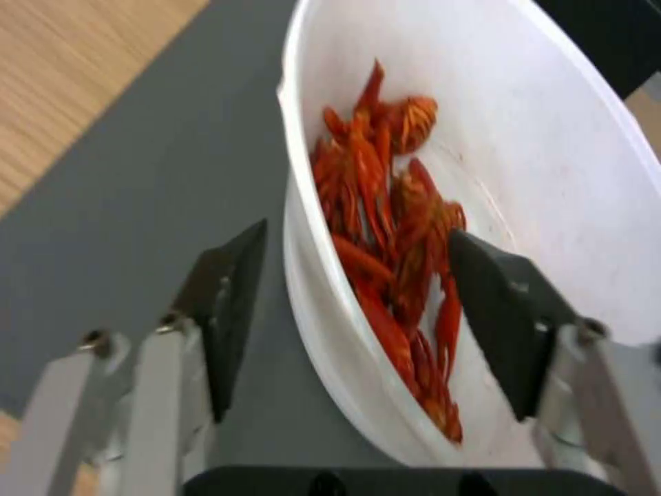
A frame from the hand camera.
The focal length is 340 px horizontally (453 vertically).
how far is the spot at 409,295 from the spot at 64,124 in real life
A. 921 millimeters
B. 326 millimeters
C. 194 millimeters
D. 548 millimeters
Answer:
C. 194 millimeters
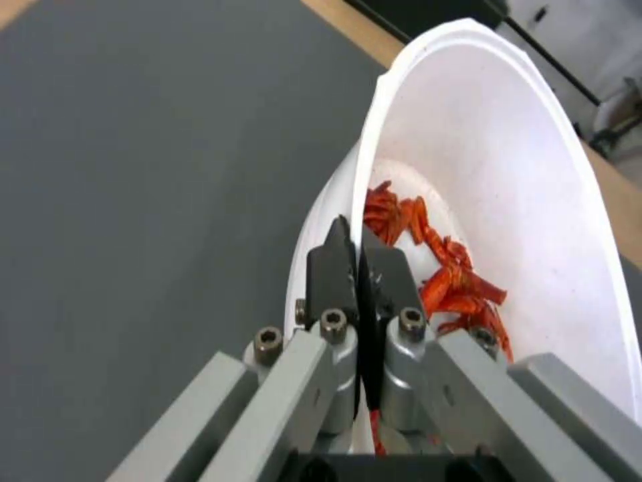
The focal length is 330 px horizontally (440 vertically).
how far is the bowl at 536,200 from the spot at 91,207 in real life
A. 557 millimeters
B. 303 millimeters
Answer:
B. 303 millimeters
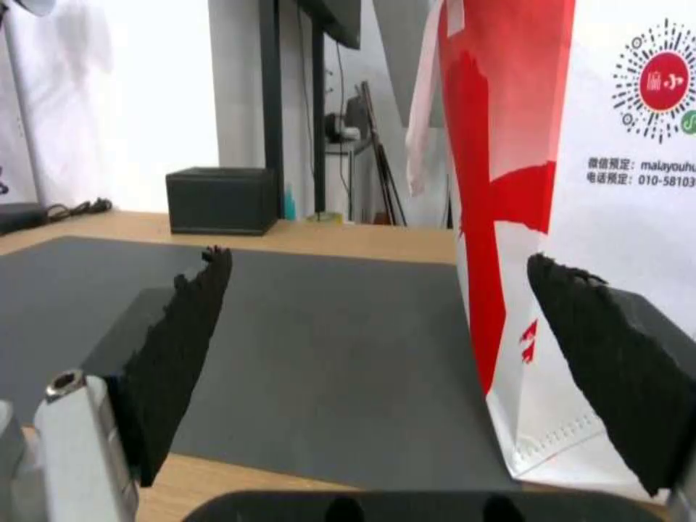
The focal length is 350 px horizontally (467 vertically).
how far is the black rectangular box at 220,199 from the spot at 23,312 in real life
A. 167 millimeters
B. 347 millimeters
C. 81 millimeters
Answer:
B. 347 millimeters
